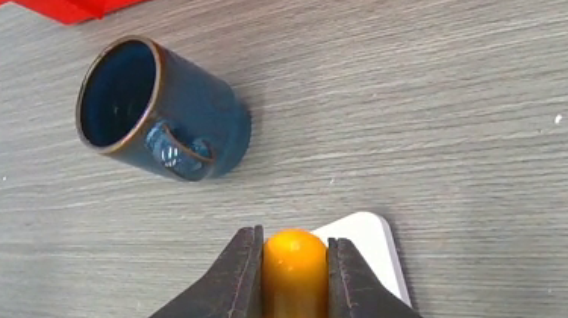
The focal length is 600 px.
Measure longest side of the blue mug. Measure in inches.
3.7 inches.
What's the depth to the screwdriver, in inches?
5.2 inches.
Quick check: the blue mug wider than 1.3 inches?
Yep.
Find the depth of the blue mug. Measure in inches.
11.1 inches.
